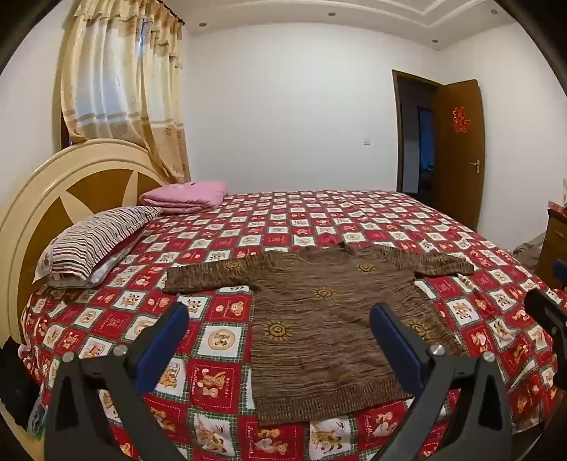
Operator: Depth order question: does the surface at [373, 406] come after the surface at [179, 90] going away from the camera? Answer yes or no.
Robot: No.
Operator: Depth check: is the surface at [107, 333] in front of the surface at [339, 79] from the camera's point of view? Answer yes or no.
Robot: Yes.
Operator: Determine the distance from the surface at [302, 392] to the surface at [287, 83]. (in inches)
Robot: 98.2
